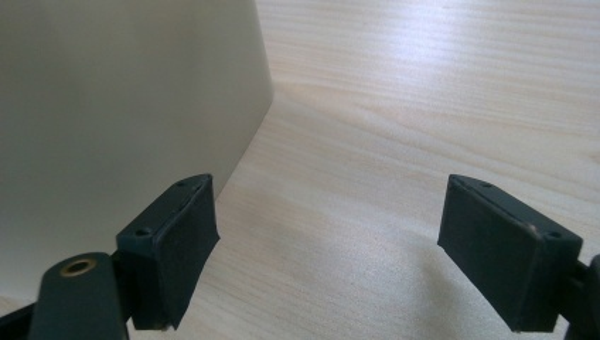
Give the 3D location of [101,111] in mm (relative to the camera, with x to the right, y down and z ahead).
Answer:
(-50, -15, 76)

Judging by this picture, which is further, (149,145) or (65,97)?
(149,145)

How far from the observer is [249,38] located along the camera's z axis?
12.9 centimetres

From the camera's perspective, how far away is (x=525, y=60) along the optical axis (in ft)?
0.515

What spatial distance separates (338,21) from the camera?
195mm

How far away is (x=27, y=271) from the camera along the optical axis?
68 mm

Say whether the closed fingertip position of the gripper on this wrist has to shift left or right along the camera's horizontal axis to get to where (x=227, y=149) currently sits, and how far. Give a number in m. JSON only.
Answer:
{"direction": "left", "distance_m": 0.040}

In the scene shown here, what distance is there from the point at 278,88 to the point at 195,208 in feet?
0.355

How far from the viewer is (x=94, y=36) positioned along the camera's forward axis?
0.069 metres

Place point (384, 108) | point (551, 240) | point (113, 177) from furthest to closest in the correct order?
point (384, 108) → point (113, 177) → point (551, 240)

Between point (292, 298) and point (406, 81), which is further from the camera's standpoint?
point (406, 81)

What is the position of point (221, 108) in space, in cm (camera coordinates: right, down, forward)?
(-3.1, -2.4, 12.3)

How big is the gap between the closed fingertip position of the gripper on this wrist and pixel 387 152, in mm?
44

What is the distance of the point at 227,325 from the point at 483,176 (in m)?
0.117

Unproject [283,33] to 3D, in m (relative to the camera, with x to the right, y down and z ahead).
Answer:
(-0.010, -0.088, 0.197)

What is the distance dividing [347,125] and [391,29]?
7.9cm

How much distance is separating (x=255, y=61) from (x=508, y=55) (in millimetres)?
132

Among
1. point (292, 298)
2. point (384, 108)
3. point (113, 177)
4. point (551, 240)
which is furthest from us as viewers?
point (384, 108)

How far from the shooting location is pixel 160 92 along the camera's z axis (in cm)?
9.2

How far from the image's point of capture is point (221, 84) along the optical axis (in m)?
0.119

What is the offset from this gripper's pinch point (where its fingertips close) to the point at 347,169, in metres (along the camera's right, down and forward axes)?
(0.013, -0.007, 0.025)

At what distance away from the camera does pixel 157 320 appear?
0.064 metres

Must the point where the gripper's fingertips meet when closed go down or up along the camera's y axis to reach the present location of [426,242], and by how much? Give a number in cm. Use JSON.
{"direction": "down", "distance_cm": 2.1}

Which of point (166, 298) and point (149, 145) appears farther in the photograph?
point (149, 145)

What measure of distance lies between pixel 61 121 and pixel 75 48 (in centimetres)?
1.6

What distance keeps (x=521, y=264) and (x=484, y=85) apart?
0.115m

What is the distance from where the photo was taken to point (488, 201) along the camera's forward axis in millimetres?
75
